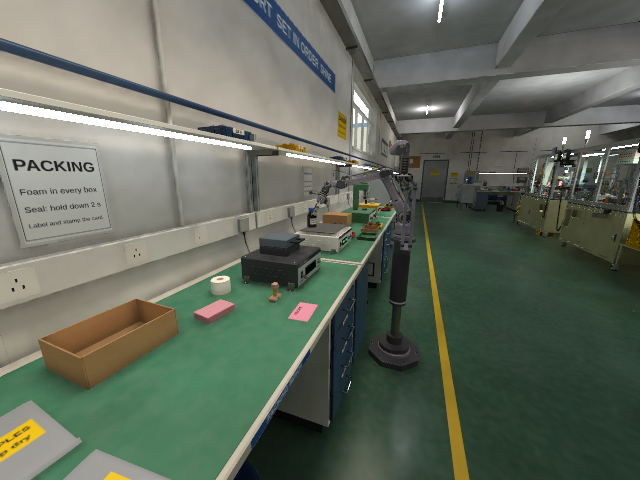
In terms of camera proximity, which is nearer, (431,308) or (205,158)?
(205,158)

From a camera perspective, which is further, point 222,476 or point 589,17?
point 589,17

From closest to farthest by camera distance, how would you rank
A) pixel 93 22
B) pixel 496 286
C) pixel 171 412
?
pixel 171 412, pixel 93 22, pixel 496 286

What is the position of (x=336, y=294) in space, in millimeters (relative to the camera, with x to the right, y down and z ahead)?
(72, 237, 1114)

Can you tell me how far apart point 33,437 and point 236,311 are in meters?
0.542

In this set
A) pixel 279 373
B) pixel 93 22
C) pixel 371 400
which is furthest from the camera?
pixel 371 400

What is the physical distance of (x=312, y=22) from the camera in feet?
7.573

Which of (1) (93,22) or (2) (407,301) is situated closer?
(1) (93,22)

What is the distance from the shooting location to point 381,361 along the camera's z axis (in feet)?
5.890

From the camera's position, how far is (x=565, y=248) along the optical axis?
15.866 ft

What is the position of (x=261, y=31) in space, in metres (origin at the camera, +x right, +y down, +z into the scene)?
(-0.371, -1.322, 1.628)

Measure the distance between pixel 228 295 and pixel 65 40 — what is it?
96.5 centimetres

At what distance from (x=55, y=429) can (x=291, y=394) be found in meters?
0.983

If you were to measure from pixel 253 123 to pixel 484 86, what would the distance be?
5.832m

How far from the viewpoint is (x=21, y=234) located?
0.702 meters

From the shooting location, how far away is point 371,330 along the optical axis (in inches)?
87.82

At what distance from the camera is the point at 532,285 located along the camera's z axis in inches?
124.94

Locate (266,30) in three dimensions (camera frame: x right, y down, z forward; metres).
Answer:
(-0.349, -1.368, 1.676)

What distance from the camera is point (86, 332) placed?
29.66 inches

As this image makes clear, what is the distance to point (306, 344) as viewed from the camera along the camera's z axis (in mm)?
785

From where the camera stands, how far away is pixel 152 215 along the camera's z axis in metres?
1.057

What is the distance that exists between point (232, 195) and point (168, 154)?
0.441 m

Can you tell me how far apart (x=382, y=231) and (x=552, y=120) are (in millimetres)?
9931
